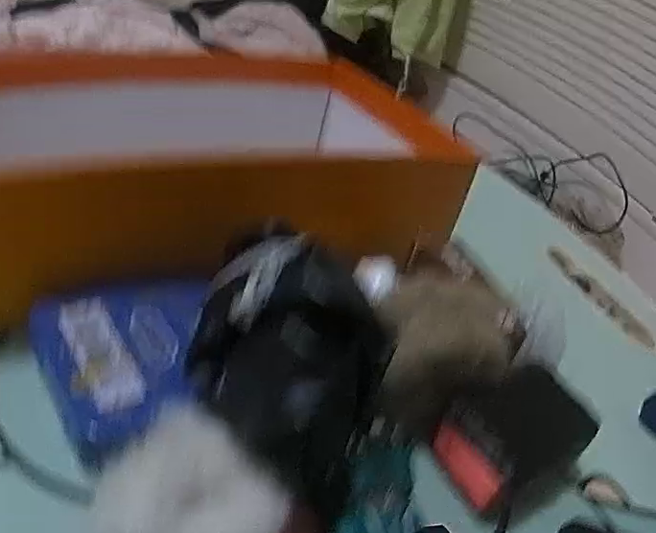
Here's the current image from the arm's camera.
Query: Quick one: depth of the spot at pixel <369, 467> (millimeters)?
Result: 152
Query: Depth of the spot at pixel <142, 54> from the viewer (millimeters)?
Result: 274
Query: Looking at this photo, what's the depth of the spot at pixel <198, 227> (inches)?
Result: 7.8
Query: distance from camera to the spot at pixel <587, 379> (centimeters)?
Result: 26.2
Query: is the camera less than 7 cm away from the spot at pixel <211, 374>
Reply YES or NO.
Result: NO
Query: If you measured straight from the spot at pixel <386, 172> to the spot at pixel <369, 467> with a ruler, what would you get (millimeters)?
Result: 119
